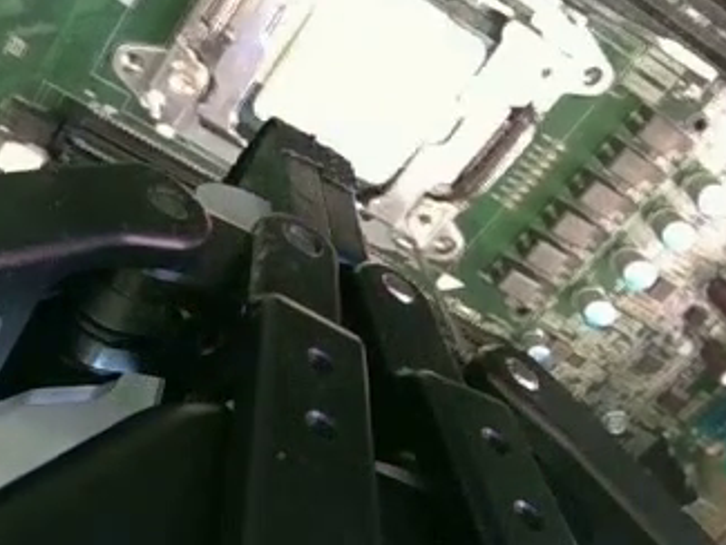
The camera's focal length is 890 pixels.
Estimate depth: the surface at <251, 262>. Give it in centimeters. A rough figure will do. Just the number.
12
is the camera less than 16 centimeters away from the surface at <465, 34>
no
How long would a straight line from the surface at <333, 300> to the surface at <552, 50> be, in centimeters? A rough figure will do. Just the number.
12
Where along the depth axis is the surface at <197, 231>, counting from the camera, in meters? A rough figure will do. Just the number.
0.11
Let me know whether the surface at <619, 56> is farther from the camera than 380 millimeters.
no
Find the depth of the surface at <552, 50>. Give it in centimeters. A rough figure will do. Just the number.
21
